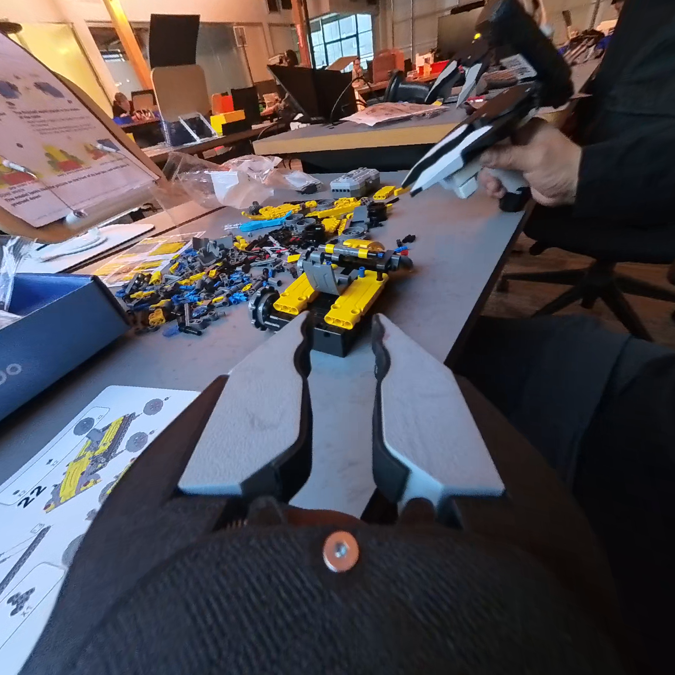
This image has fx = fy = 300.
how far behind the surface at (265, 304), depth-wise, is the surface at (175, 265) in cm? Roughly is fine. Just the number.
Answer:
16
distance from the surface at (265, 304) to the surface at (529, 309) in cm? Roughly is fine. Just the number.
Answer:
130
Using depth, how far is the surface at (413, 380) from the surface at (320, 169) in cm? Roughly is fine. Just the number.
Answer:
89
